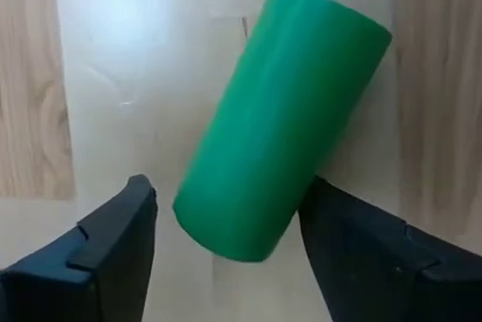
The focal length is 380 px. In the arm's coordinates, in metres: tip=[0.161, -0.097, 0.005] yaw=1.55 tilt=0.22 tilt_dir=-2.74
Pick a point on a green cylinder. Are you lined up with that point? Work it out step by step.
Green cylinder: at (279, 123)
Spot straight below the gripper: (226, 196)
Offset right in the image ≈ 0.010 m
Offset up in the image ≈ 0.024 m
Image right, in the arm's axes = (cos(yaw), sin(yaw)) = (cos(1.55), sin(1.55)) = (0.021, 1.000)
Image up, in the arm's axes = (-sin(yaw), cos(yaw)) = (-1.000, 0.021)
Move = offset right × image right + offset up × image up = 0.010 × (0.021, 1.000) + 0.024 × (-1.000, 0.021) = (-0.024, 0.011) m
Target = tip + move = (0.161, -0.097) + (-0.024, 0.011) = (0.137, -0.086) m
Distance to move = √((-0.024)² + 0.011²) = 0.026 m
Lined up (within 0.02 m)? 0.026 ≥ 0.02, so no
